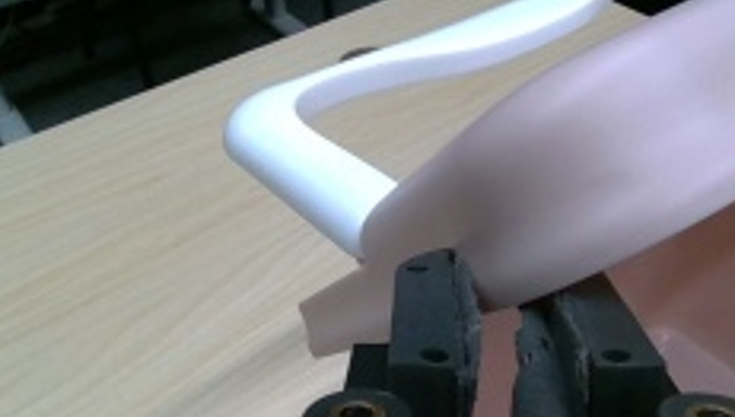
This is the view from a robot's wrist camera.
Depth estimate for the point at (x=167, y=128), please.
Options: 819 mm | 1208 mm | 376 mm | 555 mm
555 mm
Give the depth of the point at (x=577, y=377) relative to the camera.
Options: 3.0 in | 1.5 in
3.0 in
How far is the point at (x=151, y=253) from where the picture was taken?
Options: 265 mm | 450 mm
450 mm
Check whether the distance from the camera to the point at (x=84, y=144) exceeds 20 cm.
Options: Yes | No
Yes
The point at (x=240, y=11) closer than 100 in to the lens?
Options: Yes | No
Yes
